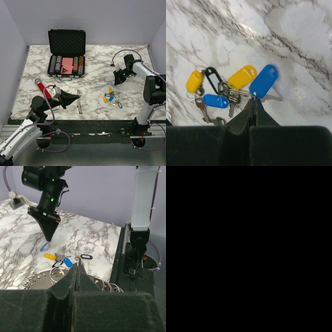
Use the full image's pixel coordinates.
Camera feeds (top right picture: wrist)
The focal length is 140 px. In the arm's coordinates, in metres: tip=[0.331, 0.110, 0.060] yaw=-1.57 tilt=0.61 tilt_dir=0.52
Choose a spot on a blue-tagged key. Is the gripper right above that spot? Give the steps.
Blue-tagged key: pixel (264, 80)
Going straight down, the gripper lands at: (266, 87)
Offset right in the image ~ 0.005 m
Offset up in the image ~ 0.020 m
Image right, in the arm's axes = (cos(yaw), sin(yaw)) = (cos(-1.57), sin(-1.57)) = (0.001, -1.000)
Image up, in the arm's axes = (-sin(yaw), cos(yaw)) = (1.000, 0.001)
Move = offset right * image right + offset up * image up = 0.005 * (0.001, -1.000) + 0.020 * (1.000, 0.001) = (0.020, -0.005) m
Goal = tip + move = (0.331, 0.110) + (0.020, -0.005) = (0.351, 0.105) m
Distance to move = sqrt(0.020**2 + (-0.005)**2) = 0.021 m
Lined up (within 0.02 m)? 0.021 >= 0.02, so no
